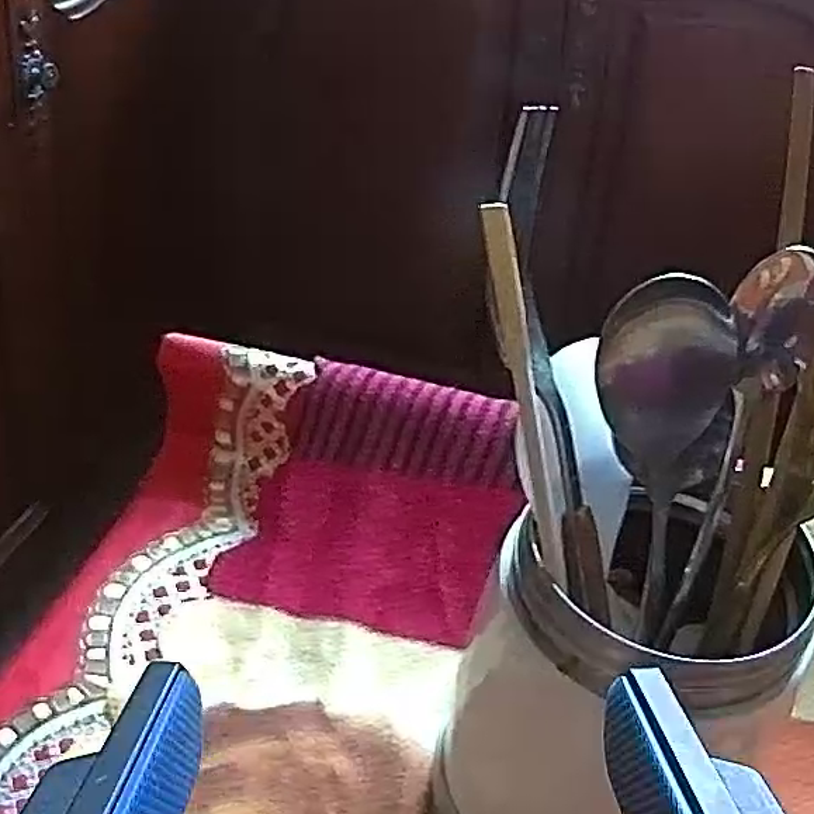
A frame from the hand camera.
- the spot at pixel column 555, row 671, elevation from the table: 11 cm
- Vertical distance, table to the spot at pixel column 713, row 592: 10 cm
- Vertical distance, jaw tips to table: 16 cm
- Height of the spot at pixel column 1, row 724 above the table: 0 cm
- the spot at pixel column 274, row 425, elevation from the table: 3 cm
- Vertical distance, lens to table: 27 cm
